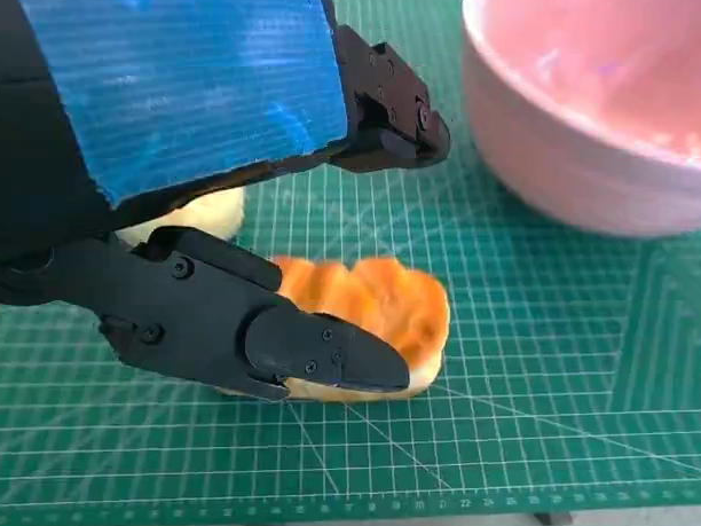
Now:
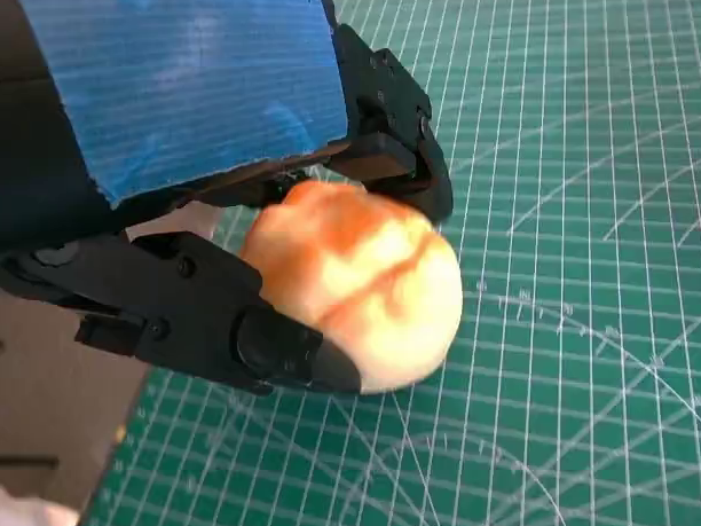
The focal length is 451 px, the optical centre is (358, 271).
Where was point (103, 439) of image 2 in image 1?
out of view
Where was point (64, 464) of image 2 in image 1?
out of view
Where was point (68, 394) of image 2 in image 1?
out of view
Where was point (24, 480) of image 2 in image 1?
out of view
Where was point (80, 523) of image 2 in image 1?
out of view
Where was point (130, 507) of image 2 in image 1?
[4, 350]
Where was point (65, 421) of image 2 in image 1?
out of view
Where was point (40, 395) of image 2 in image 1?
out of view
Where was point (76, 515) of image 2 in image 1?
out of view
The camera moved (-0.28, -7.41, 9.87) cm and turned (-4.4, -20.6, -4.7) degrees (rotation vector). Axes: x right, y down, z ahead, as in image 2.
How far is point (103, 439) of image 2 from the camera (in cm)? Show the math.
Same point in image 1: out of view, so can't triangulate
Depth by eye ≈ 17.1 cm
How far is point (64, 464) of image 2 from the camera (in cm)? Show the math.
Same point in image 1: out of view, so can't triangulate
Depth by eye ≈ 16.9 cm
